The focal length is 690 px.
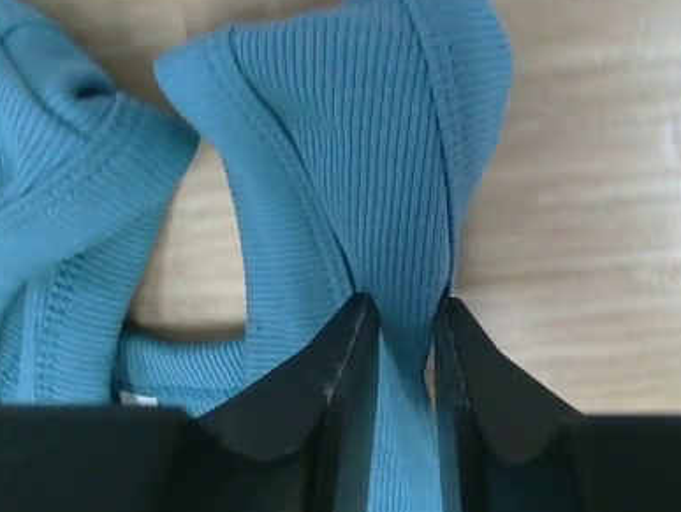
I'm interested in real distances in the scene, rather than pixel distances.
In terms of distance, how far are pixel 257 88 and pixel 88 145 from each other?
36mm

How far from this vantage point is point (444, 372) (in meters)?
0.12

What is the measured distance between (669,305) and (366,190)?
7.4cm

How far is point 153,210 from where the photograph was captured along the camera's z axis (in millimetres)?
161

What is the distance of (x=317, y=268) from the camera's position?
146 mm

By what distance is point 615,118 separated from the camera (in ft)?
0.44

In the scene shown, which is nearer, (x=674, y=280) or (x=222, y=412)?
(x=222, y=412)

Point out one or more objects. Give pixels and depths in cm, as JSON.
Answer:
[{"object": "shoulder strap", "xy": [379, 159], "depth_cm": 13.2}]

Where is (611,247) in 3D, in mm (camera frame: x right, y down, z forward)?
(59, -2, 145)

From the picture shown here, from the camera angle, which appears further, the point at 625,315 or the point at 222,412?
the point at 625,315

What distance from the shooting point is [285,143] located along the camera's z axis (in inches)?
5.40

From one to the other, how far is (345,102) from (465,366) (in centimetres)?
5.6

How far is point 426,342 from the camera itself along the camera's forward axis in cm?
14.3

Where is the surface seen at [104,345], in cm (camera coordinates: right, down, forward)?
(-5.5, 2.1, 16.9)

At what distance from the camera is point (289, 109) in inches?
5.26

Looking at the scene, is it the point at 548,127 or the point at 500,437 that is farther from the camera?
the point at 548,127

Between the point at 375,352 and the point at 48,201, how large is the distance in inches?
2.83

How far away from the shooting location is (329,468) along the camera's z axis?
0.09m
